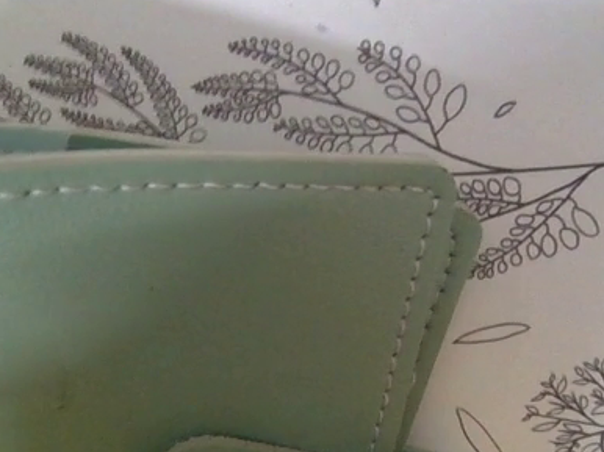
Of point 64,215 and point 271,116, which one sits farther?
point 271,116

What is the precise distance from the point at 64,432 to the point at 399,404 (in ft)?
0.152

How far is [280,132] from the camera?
9.1cm

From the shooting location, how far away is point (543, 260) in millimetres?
91

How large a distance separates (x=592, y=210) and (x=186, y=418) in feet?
0.208

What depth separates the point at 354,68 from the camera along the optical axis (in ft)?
0.289

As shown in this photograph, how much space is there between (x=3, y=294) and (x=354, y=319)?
4.3 centimetres

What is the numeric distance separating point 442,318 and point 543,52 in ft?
0.126

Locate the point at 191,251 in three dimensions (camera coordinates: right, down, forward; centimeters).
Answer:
(-1.3, 0.3, 7.1)

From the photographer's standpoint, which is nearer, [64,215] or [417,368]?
[64,215]

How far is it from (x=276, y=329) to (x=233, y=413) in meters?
0.014

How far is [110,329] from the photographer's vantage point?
7.2 cm

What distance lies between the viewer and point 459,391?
3.80 inches

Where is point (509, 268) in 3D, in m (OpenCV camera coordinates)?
(0.030, 0.006, 0.092)

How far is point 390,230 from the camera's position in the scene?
7.6 centimetres

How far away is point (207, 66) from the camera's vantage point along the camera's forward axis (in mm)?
90

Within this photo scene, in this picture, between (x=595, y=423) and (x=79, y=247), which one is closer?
(x=79, y=247)

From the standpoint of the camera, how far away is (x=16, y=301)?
0.068 m

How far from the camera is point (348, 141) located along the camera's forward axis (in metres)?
0.090

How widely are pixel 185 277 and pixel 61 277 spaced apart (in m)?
0.014

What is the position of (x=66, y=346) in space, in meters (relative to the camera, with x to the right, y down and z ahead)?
(-0.029, 0.015, 0.072)
